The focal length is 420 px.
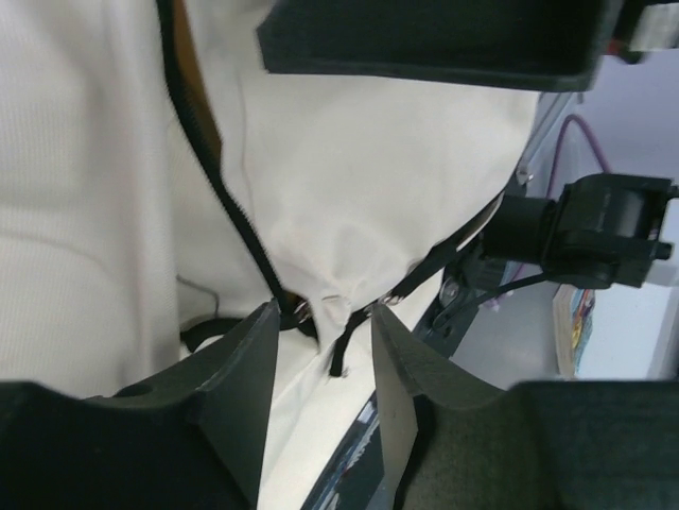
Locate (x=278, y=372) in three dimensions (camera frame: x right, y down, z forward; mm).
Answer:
(-32, 56, 208)

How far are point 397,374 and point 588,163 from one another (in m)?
0.669

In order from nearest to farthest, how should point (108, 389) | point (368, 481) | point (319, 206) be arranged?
point (108, 389) → point (319, 206) → point (368, 481)

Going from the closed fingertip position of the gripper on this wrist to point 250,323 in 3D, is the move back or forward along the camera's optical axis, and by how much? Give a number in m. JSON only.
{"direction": "back", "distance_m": 0.030}

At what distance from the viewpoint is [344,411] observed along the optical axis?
260mm

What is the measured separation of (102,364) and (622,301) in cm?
282.7

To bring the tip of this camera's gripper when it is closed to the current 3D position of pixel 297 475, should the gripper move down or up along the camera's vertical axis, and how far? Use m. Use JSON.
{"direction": "down", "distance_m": 0.108}

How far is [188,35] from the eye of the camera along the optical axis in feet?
0.459

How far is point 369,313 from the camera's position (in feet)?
0.839

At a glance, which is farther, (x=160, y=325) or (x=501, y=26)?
(x=160, y=325)

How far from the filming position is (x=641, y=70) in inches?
19.89

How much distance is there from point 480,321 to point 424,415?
42.7cm

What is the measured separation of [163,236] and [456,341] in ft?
1.111

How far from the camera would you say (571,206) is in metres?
0.333

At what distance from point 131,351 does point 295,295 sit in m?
0.083

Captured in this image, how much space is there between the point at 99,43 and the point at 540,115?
0.488m

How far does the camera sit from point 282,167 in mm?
192

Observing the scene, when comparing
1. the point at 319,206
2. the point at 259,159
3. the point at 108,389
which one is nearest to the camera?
the point at 108,389

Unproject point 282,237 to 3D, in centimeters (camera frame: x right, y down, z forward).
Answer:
(-2.9, -1.1, 20.1)

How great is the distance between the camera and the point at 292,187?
198 millimetres

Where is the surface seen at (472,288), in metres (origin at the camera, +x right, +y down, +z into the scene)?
(0.128, 0.028, 0.411)

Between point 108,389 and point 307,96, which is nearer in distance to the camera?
point 108,389

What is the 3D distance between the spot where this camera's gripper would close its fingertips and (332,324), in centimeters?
7.6

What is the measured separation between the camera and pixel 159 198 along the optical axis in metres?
0.139

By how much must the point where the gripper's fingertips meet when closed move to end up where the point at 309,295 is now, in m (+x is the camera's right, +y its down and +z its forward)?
(-0.010, -0.001, 0.061)

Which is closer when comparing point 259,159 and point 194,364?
point 194,364

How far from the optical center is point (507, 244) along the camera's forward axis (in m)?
0.375
